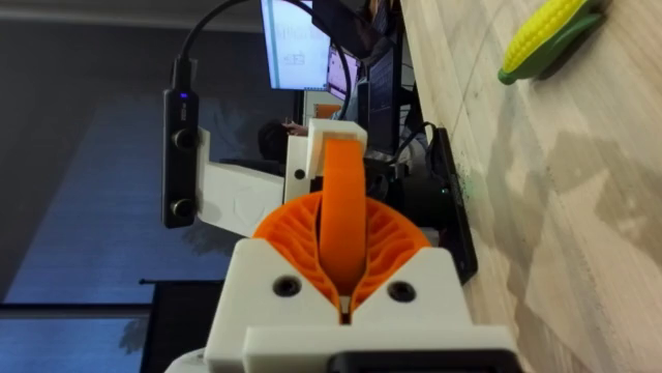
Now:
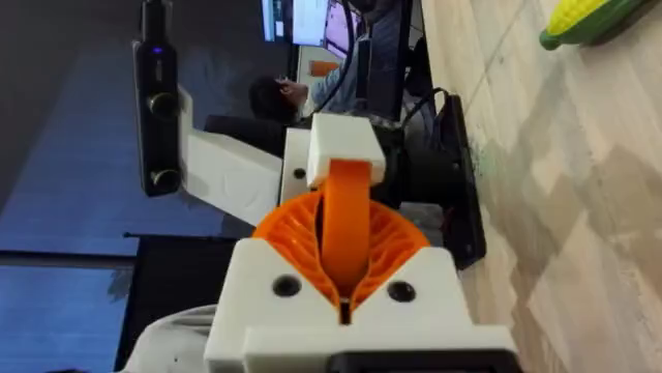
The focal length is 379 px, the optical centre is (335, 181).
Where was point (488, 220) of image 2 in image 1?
[477, 237]
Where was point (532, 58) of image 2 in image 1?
[499, 92]
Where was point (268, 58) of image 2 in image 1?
[275, 105]
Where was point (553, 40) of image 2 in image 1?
[508, 77]
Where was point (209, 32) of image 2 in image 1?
[218, 84]
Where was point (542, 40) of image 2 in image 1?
[500, 77]
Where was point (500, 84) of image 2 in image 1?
[476, 115]
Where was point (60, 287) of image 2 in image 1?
[76, 338]
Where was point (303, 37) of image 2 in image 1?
[307, 83]
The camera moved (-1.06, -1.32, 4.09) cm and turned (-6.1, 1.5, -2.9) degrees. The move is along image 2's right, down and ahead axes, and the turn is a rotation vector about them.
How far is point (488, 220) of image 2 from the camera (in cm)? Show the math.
Same point in image 1: (477, 237)
Lens distortion: small
Without the rotation = (477, 237) rotated by (6.1, -1.5, 2.9) degrees = (462, 203)
Parallax in x = 462 − 488 = -26 px
Pixels from centre = 462 − 335 = 127 px
Depth = (focal length × move right − pixels from centre × move ahead) / parallax = (379 × (-1.06) − 127 × 4.09) / (-26) = (-401.74 − 519.43) / (-26) = -921.17 / (-26) = 35.4 cm
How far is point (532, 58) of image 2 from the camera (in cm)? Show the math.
Same point in image 1: (499, 92)
Lens distortion: small
Without the rotation = (499, 92) rotated by (6.1, -1.5, 2.9) degrees = (497, 58)
Parallax in x = 497 − 532 = -35 px
Pixels from centre = 497 − 335 = 162 px
Depth = (focal length × move right − pixels from centre × move ahead) / parallax = (379 × (-1.06) − 162 × 4.09) / (-35) = (-401.74 − 662.58) / (-35) = -1064.32 / (-35) = 30.4 cm
